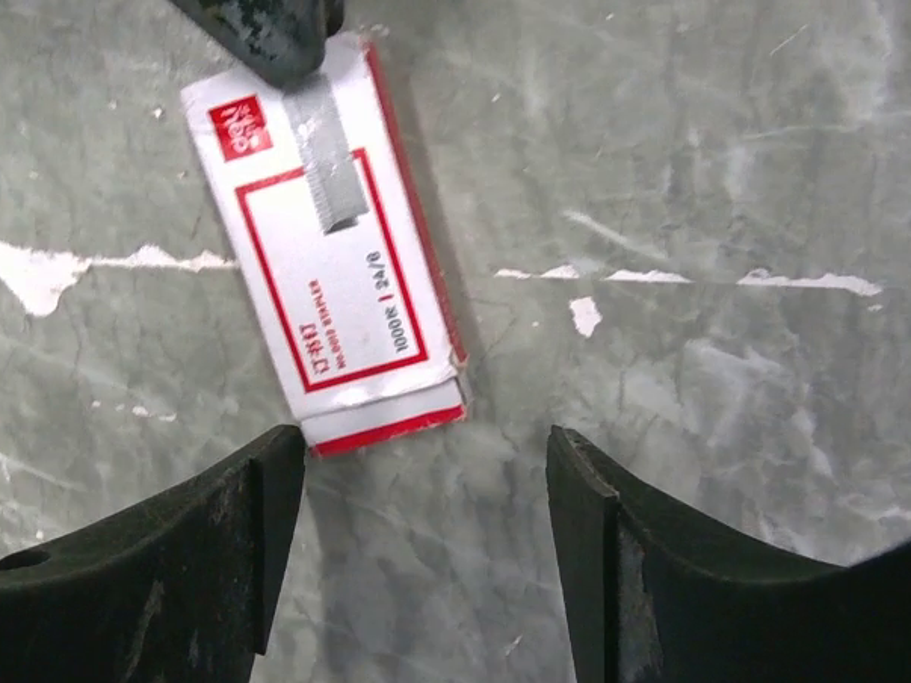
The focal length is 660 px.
Operator: How far must you still advance to be level with the little red-and-white box @ (x=345, y=286)? Answer in centimetres.
Robot: 1.3
Operator: In this picture, the little red-and-white box @ (x=345, y=286) is left of the gripper or right?
Robot: left
